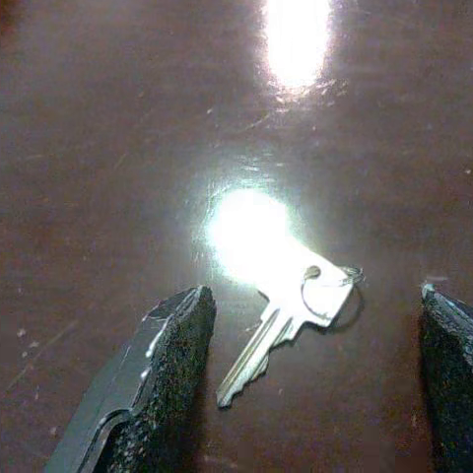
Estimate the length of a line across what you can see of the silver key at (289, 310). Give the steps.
Real size ≈ 5.0 cm
Edge pixels: (229, 404), (323, 258)
Size in the image = √((323 - 229)² + (404 - 258)²) = 174 px
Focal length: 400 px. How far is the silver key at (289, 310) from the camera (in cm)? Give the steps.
Depth = focal length × real size / size in the image = 400 × 5.0 / 174 = 11.5 cm
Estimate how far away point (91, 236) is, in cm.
12.9
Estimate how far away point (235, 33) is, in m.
0.189
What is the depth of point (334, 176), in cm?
14.0
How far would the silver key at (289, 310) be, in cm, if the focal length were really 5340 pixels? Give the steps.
Depth = focal length × real size / size in the image = 5340 × 5.0 / 174 = 153.4 cm
